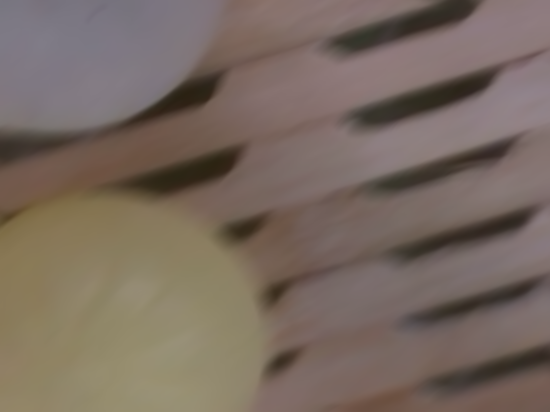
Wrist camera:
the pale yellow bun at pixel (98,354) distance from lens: 7 in
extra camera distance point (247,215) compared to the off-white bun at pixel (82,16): 3 in
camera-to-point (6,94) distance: 5 in
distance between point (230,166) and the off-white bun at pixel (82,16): 3 in
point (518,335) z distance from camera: 8 in
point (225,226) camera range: 8 in
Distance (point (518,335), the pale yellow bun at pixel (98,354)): 3 in
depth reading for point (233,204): 8 in
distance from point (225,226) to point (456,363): 2 in
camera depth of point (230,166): 8 in
